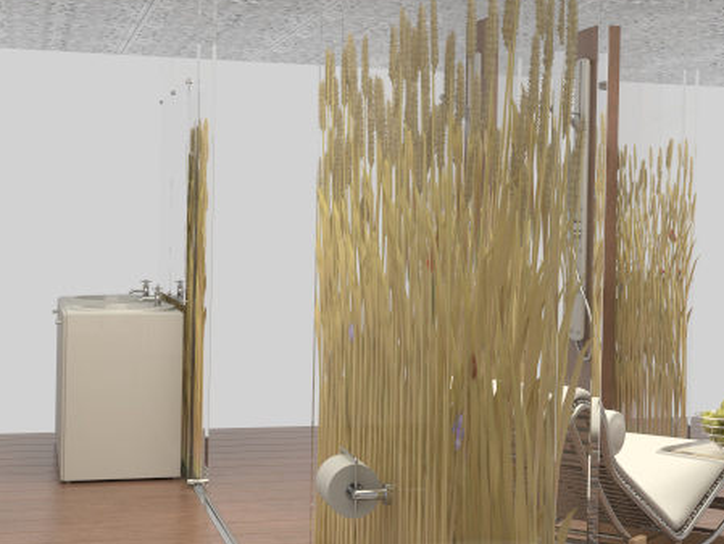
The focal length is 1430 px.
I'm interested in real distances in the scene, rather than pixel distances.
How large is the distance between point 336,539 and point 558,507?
138 cm

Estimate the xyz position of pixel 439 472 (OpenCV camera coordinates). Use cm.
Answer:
(15, 37, 267)

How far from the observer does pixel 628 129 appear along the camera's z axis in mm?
7992

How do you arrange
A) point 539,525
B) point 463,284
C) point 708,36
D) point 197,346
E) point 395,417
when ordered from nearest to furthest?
point 539,525, point 463,284, point 395,417, point 197,346, point 708,36

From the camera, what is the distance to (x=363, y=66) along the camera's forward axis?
3.32 m

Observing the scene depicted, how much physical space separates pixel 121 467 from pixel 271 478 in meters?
0.71

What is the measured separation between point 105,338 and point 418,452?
4253 millimetres

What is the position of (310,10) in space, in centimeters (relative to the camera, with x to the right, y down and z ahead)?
(-38, -193, 1062)

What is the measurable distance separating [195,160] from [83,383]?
1172 millimetres

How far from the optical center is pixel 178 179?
285 inches

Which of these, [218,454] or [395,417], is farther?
[218,454]

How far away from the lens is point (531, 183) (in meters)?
2.19

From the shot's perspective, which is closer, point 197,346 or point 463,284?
point 463,284

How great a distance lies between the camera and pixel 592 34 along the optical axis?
213cm

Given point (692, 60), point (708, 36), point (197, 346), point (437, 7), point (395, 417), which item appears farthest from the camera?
point (708, 36)

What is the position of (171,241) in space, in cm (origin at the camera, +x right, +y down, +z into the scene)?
(-98, -16, 752)

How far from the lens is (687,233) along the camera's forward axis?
7312mm

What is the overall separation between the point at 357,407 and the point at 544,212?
132cm

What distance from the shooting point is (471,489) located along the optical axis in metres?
2.47

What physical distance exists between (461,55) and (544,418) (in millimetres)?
751

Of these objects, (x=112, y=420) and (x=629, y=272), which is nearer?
(x=112, y=420)

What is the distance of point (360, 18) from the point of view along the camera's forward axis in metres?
3.36

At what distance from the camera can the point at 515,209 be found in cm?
226
